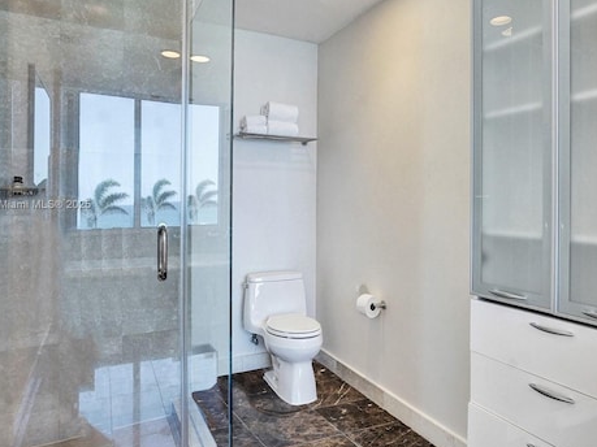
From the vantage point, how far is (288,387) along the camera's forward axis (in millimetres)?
2889

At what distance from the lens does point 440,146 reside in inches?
88.9

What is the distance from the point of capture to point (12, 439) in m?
2.23

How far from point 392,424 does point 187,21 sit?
2461 mm

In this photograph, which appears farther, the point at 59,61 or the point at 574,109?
the point at 59,61

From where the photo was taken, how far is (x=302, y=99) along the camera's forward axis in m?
3.56

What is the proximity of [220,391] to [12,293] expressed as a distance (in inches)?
41.7

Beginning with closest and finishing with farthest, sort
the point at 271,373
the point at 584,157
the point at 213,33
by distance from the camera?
the point at 584,157
the point at 213,33
the point at 271,373

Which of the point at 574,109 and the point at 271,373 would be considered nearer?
the point at 574,109

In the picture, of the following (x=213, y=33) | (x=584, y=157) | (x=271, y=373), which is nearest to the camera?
(x=584, y=157)

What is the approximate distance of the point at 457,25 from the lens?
2.12 m

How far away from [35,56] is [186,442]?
1.93 m

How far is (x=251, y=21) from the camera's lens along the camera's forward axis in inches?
125

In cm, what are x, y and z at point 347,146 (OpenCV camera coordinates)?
(36, -55, 316)

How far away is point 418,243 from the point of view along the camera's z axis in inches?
96.7

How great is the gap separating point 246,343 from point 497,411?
6.96ft

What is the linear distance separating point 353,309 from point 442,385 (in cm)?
97

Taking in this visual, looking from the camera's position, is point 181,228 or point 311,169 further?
point 311,169

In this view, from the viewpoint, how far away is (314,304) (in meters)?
3.66

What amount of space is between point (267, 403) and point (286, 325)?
0.50 meters

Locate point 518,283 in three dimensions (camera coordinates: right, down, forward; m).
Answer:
(0.81, 0.22, 1.60)

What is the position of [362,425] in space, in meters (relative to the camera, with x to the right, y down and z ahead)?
(0.37, 1.14, 2.57)

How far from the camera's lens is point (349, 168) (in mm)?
3148
